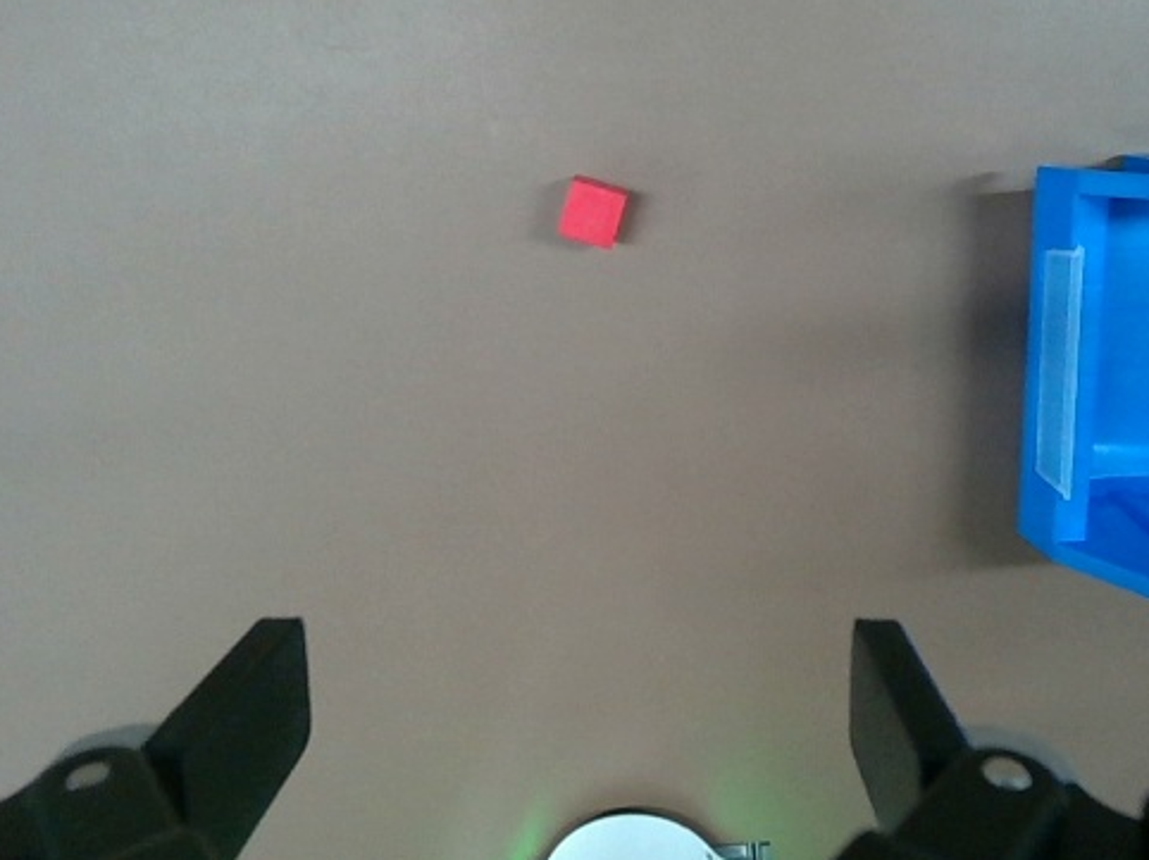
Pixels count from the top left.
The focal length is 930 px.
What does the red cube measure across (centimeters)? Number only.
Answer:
3.5
